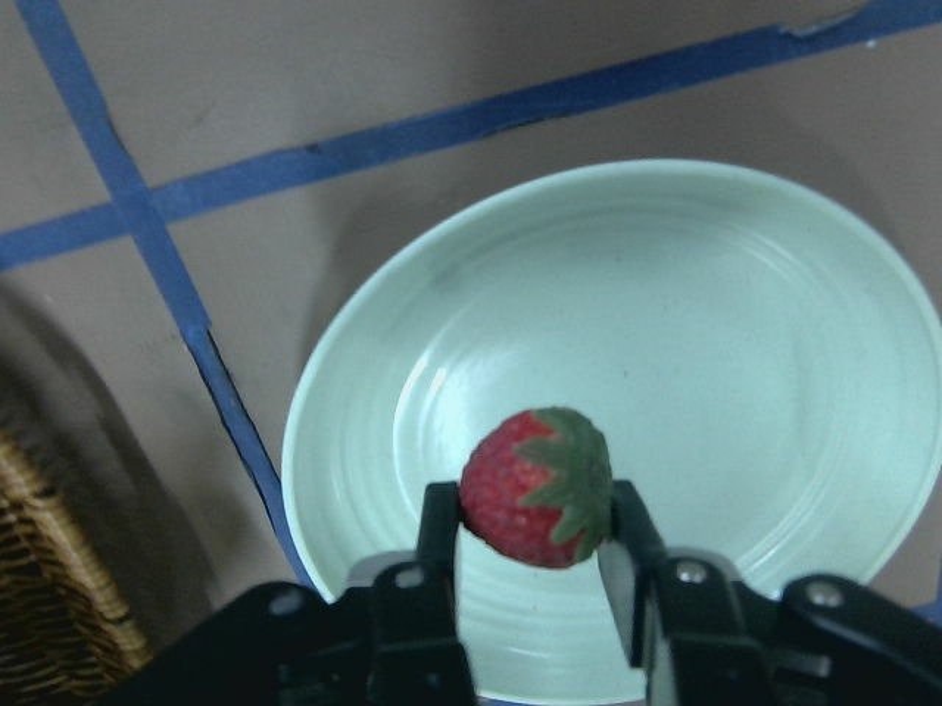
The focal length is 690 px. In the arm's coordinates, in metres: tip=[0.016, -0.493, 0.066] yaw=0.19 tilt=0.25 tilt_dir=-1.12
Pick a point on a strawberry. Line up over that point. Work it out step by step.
Strawberry: at (535, 491)
Going straight down, the gripper lands at: (511, 393)
Gap right in the image ≈ -0.002 m
Gap up in the image ≈ 0.025 m, after correcting for the viewing angle (in raw pixels, the point is below the landing spot)
Image right, in the arm's axes = (cos(yaw), sin(yaw)) = (cos(0.19), sin(0.19)) = (0.982, 0.189)
Image up, in the arm's axes = (-sin(yaw), cos(yaw)) = (-0.189, 0.982)
Move = gap right · image right + gap up · image up = -0.002 · (0.982, 0.189) + 0.025 · (-0.189, 0.982) = (-0.007, 0.024) m
Goal = tip + move = (0.016, -0.493) + (-0.007, 0.024) = (0.009, -0.469) m
Distance to move = √((-0.007)² + 0.024²) = 0.025 m
Lined up before moving (within 0.02 m)? 0.025 ≥ 0.02, so no
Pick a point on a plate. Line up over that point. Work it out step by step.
Plate: at (744, 337)
Going straight down, the gripper lands at: (511, 393)
Gap right in the image ≈ 0.071 m
Gap up in the image ≈ 0.016 m
Image right, in the arm's axes = (cos(yaw), sin(yaw)) = (cos(0.19), sin(0.19)) = (0.982, 0.189)
Image up, in the arm's axes = (-sin(yaw), cos(yaw)) = (-0.189, 0.982)
Move = gap right · image right + gap up · image up = 0.071 · (0.982, 0.189) + 0.016 · (-0.189, 0.982) = (0.067, 0.029) m
Goal = tip + move = (0.016, -0.493) + (0.067, 0.029) = (0.083, -0.464) m
Distance to move = √(0.067² + 0.029²) = 0.073 m
Lined up before moving (within 0.02 m)? 0.073 ≥ 0.02, so no
